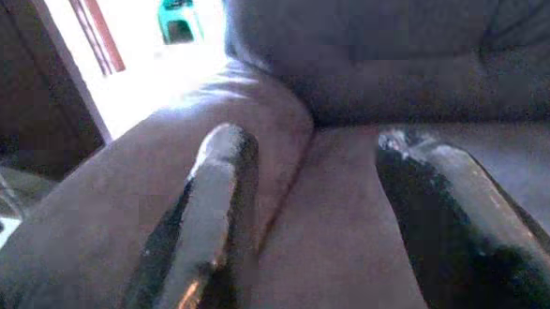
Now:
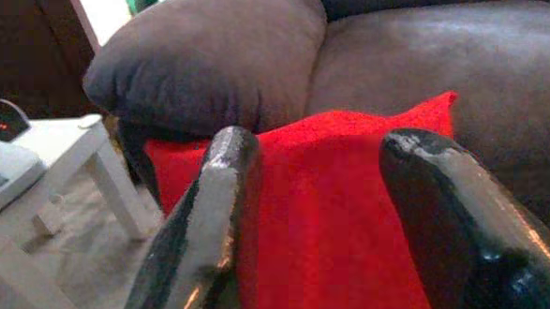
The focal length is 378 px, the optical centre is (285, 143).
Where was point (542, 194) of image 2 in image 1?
out of view
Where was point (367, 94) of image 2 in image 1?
[306, 297]
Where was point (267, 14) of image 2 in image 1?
hidden
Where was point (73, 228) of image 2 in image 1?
hidden
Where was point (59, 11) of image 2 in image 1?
[61, 82]
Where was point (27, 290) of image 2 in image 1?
out of view
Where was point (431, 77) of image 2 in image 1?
[384, 286]
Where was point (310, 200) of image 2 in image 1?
out of view
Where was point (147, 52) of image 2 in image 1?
[35, 270]
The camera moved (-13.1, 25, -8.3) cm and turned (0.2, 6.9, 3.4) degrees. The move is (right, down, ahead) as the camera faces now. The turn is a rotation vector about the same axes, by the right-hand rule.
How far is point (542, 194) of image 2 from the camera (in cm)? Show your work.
Match in image 1: out of view, so can't triangulate
Depth ≈ 45.2 cm
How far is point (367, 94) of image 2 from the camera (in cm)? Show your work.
Match in image 1: (306, 297)
Lens distortion: small
With the camera's turn undone = (306, 297) rotated by (-0.2, -6.9, -3.4) degrees = (270, 298)
Disparity in y = 298 - 94 = 204 px
Pixels from centre = 298 - 143 = 155 px
Depth = (focal length * move down - pixels from centre * move ahead) / disparity = (378 * 25 - 155 * (-8.3)) / 204 = (9450 - (-1286.5)) / 204 = 10736.5 / 204 = 52.6 cm
